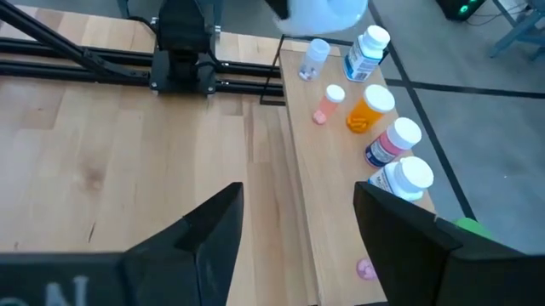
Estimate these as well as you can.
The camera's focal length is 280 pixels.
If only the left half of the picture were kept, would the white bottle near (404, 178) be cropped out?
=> Yes.
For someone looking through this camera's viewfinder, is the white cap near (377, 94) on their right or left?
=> Right.
